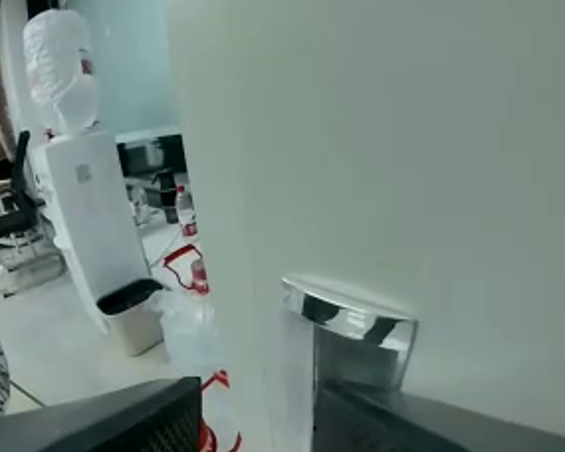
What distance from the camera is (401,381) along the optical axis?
91 millimetres

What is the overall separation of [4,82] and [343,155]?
4204 millimetres

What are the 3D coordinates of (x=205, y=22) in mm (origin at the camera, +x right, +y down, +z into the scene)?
(-23, -63, 81)

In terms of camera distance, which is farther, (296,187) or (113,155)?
(113,155)

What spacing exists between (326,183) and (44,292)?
2.120 metres

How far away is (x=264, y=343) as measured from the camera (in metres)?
0.123

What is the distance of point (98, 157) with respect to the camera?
0.994m

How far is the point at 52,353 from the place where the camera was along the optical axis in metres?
1.030

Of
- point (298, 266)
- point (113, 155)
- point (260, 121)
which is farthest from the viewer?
point (113, 155)

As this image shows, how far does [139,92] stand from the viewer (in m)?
1.438

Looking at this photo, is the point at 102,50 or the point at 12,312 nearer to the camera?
the point at 12,312

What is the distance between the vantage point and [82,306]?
137.1 centimetres

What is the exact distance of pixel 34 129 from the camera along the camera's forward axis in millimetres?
2526

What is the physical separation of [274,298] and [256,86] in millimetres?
72

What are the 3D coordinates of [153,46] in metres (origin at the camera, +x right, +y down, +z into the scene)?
(-0.603, -0.872, 1.238)

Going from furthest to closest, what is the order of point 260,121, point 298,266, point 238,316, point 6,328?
point 6,328 → point 238,316 → point 298,266 → point 260,121

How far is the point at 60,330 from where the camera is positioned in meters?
1.183

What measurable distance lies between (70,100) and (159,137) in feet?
1.992

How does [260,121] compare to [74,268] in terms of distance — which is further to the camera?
[74,268]

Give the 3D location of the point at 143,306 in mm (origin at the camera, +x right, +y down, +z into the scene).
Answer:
(-530, 308, 1043)

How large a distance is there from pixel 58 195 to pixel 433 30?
119.6 cm

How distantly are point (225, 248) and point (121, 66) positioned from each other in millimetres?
1865

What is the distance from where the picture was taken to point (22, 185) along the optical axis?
162.8cm
